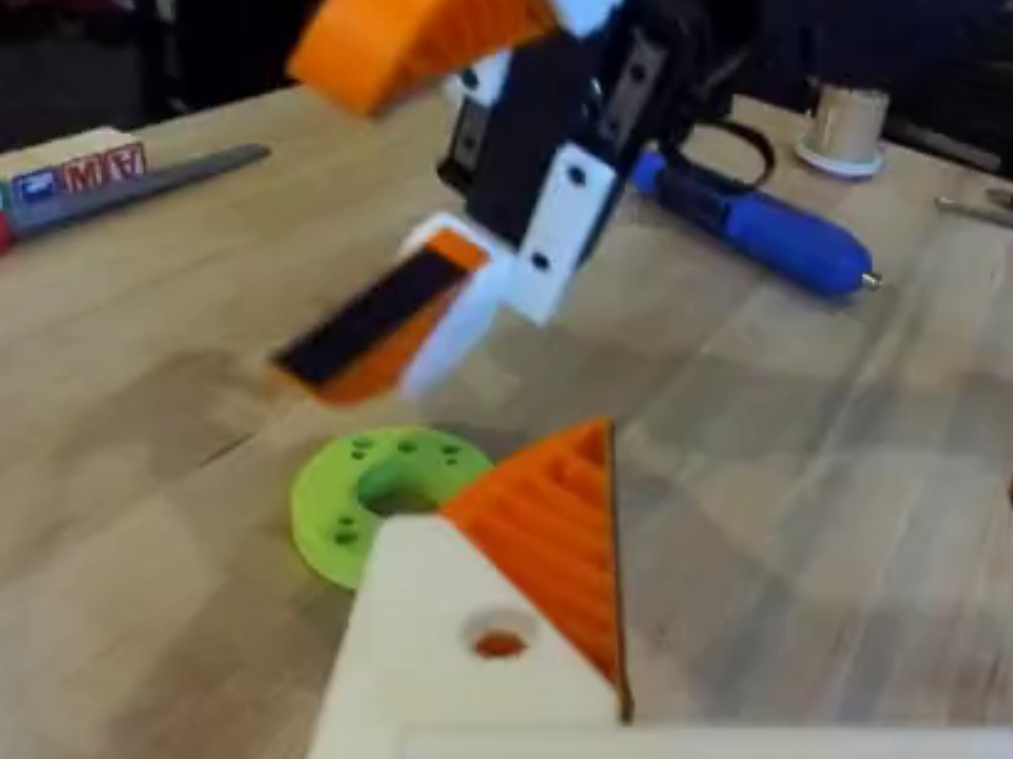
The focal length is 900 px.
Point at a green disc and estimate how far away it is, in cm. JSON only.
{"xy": [381, 473], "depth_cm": 39.2}
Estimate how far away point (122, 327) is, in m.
0.466
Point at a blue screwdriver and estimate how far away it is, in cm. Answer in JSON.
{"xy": [794, 241], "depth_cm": 60.6}
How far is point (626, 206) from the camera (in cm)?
69.3
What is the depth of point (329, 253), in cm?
56.1
